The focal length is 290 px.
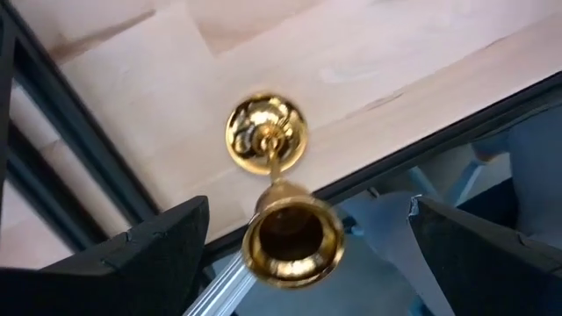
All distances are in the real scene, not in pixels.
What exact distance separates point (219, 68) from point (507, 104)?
257 millimetres

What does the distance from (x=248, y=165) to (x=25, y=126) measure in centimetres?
17.1

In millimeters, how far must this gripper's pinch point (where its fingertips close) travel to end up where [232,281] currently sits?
138

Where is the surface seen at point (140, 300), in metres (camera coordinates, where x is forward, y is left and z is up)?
(0.064, 0.033, -0.032)

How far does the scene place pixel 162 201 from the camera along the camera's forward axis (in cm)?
25.2

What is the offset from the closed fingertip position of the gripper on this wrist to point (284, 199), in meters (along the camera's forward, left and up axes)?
(-0.024, 0.009, 0.007)

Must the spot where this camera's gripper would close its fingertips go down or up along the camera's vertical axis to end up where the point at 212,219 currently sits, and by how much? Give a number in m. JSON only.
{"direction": "down", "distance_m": 0.036}

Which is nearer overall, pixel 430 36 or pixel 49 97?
pixel 49 97

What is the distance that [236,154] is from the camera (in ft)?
0.774

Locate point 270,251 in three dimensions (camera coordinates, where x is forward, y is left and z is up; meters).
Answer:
(0.096, 0.004, -0.031)

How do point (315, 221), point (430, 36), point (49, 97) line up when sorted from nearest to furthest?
point (315, 221) < point (49, 97) < point (430, 36)

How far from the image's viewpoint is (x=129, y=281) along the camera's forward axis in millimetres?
61

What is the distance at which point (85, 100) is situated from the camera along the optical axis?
21.9 centimetres

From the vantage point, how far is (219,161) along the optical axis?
0.245 meters

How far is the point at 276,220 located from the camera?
0.329 feet

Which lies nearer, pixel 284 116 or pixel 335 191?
pixel 284 116

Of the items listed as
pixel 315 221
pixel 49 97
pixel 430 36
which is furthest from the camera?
pixel 430 36

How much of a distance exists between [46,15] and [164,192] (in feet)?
0.504

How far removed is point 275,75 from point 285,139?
0.168 feet

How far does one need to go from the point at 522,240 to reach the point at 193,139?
0.715 feet

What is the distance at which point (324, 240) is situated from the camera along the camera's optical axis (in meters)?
0.094

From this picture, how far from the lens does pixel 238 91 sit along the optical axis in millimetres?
229

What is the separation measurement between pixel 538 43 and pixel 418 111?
4.52 inches

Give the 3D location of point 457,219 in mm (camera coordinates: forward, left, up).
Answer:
(81, -50, -17)

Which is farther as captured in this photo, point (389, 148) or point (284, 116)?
point (389, 148)

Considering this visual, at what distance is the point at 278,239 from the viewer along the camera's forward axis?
0.328 feet

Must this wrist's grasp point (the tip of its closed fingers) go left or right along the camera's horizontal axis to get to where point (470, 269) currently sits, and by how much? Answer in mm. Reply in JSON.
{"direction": "right", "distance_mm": 40}
